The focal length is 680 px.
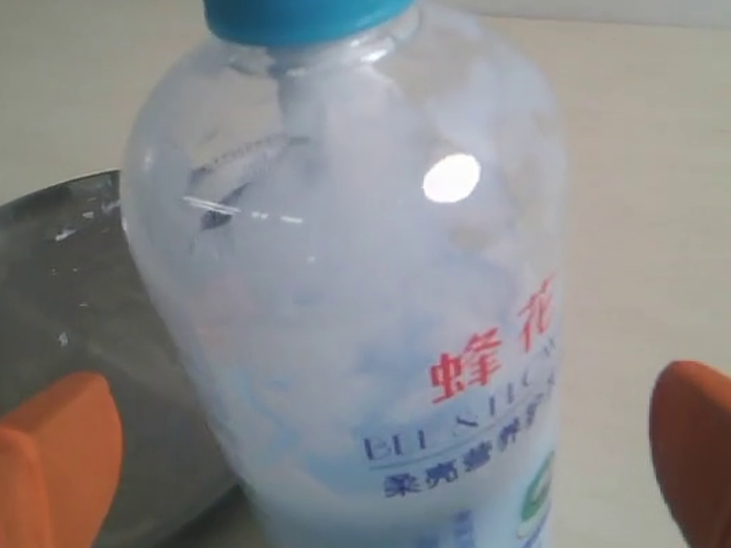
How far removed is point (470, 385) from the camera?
12.3cm

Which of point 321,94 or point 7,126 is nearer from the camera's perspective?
point 321,94

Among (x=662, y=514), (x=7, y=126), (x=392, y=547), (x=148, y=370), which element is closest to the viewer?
(x=662, y=514)

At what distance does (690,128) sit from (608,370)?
19.7 cm

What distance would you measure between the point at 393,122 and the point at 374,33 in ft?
0.046

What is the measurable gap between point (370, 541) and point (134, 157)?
9.4 cm

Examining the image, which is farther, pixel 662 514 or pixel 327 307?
pixel 327 307

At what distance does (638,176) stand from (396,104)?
1.015 ft

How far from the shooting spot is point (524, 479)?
4.04 inches

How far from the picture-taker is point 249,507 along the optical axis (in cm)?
10.1

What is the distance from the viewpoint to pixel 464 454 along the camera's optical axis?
5.35 inches

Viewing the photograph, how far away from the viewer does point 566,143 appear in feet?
1.348

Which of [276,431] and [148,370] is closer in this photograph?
[276,431]

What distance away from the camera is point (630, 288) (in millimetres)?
319

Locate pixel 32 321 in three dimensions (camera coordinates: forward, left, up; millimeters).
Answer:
(362, 172, -24)

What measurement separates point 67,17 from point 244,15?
0.683m

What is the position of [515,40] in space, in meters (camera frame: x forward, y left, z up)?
(0.516, -0.116, 0.180)

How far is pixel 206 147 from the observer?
113mm

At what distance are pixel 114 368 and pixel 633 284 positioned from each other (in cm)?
24.8

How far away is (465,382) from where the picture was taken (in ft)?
0.400

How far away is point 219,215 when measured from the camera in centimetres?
11.2

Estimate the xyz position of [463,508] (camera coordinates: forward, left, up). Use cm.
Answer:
(14.9, -2.1, -4.9)

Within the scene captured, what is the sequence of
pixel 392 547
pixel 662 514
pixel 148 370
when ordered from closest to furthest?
pixel 662 514 → pixel 392 547 → pixel 148 370
